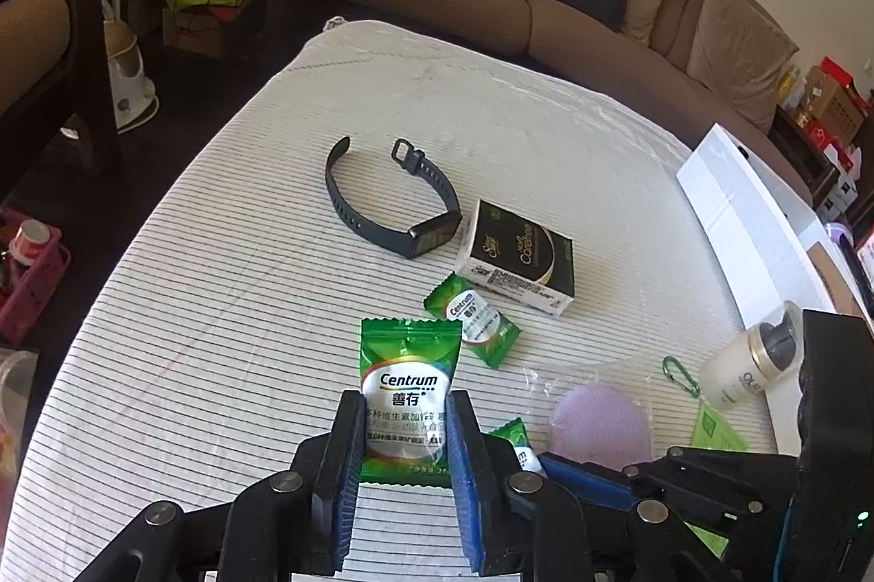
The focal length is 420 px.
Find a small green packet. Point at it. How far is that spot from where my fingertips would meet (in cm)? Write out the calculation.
Where the fingertips would meet: pixel (402, 400), depth ~ 13.1 cm
Small green packet: pixel (490, 333), depth ~ 23.5 cm
Forward = object depth - fingertip depth = 23.5 - 13.1 = 10.4 cm
Right of the fingertips ~ 5.0 cm
Down from the fingertips ~ -1.0 cm
Straight-line distance = sqrt(forward**2 + right**2 + down**2) = sqrt(10.4**2 + 5.0**2 + (-1.0)**2) = 11.6 cm
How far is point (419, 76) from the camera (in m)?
0.413
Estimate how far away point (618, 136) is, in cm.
48.6
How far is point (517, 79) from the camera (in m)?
0.485
